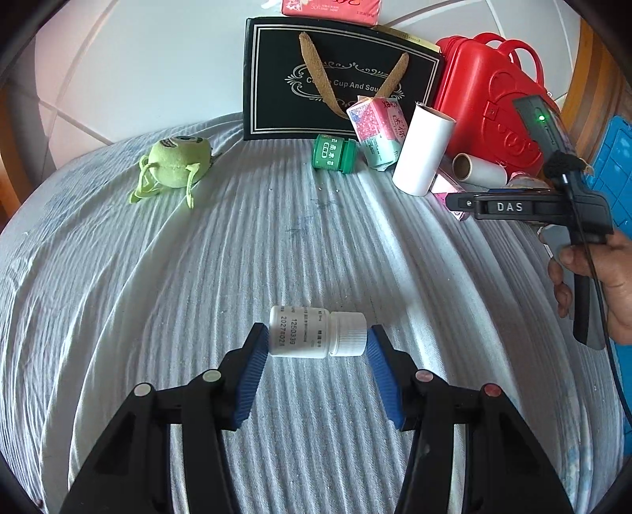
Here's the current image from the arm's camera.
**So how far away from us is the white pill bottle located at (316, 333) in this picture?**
11.2 centimetres

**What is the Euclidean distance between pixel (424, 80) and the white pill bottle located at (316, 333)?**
37.2 centimetres

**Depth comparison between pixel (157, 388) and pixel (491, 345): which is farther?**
pixel (491, 345)

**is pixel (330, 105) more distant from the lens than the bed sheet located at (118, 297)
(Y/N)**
Y

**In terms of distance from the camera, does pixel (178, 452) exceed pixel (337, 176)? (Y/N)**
N

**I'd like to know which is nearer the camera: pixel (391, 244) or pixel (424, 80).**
pixel (391, 244)

